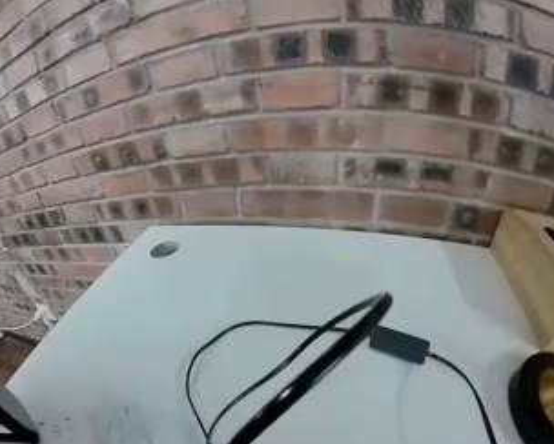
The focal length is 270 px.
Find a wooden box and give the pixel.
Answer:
(553,262)

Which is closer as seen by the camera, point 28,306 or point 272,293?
point 272,293

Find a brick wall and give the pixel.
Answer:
(343,51)

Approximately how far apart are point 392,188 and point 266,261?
0.237m

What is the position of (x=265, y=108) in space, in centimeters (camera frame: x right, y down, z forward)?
(-1.5, -17.8, 44.2)

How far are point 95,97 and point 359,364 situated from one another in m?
0.613

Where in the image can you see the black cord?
[301,373]

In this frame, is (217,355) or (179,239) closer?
(217,355)

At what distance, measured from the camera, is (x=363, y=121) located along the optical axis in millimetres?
425

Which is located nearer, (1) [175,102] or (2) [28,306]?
(1) [175,102]

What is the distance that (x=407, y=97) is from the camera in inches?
15.61

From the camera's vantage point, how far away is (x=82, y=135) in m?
0.505

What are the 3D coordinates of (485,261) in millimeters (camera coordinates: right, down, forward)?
(349, 42, 417)

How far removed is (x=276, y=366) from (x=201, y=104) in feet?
1.360

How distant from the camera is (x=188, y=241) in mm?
507

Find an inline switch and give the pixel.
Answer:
(398, 339)

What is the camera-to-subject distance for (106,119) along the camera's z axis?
485 mm

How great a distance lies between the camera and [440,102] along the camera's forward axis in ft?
1.275

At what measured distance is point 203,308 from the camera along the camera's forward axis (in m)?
0.341

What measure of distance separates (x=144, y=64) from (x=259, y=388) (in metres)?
0.518

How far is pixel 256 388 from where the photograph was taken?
23.3 centimetres
